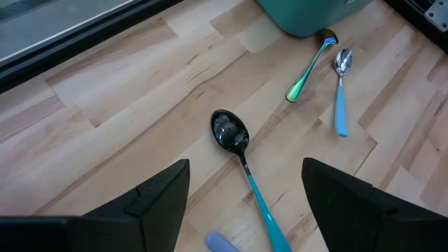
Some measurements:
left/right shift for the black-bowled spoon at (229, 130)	Left by 0.7 centimeters.
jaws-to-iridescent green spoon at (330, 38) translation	Right by 16.1 centimeters; up by 6.7 centimeters; forward by 30.2 centimeters.
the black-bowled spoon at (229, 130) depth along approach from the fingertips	16.3 centimeters.
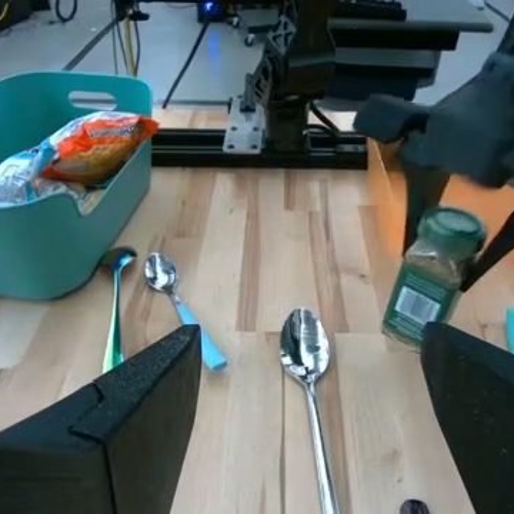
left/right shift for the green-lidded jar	Right by 11.0 centimeters.
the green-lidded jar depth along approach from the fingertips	20.7 centimeters.
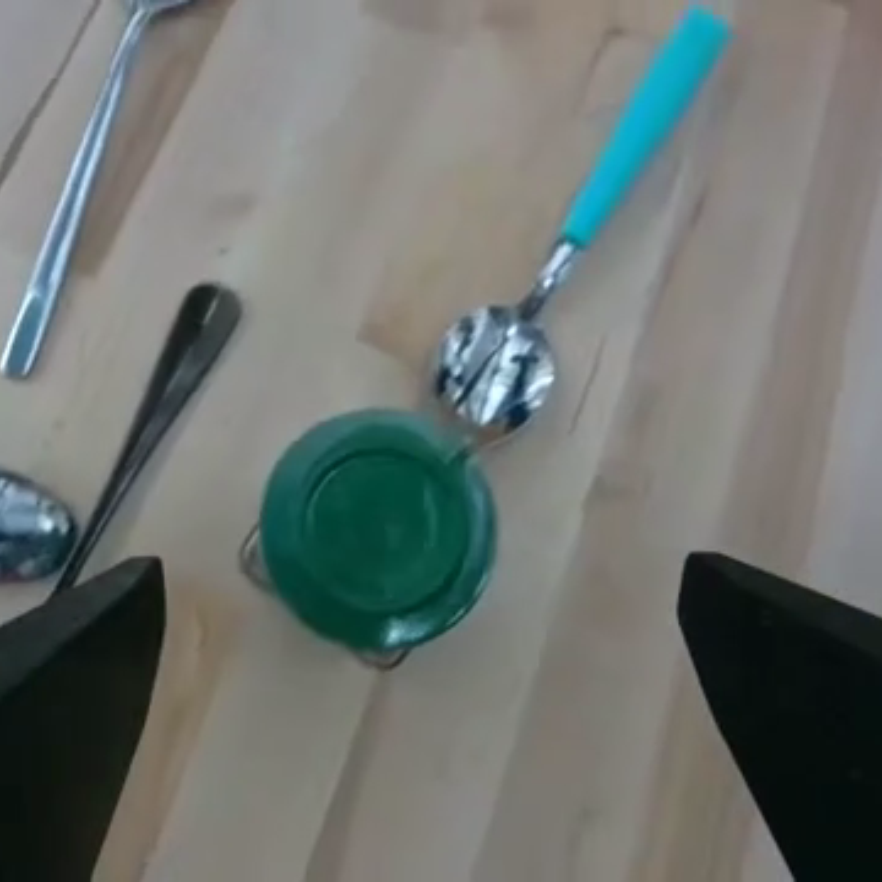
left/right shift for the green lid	Left by 0.6 centimeters.
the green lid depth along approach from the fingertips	3.3 centimeters.
